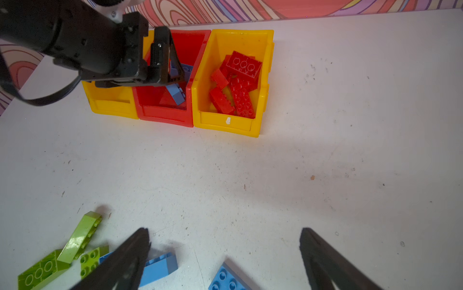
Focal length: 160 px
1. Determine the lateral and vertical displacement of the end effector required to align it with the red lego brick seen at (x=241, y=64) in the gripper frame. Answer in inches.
1.6 in to the right and 2.9 in up.
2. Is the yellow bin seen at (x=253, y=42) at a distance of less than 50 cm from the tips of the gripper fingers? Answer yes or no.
yes
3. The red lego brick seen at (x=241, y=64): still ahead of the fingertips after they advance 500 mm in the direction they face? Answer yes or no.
no
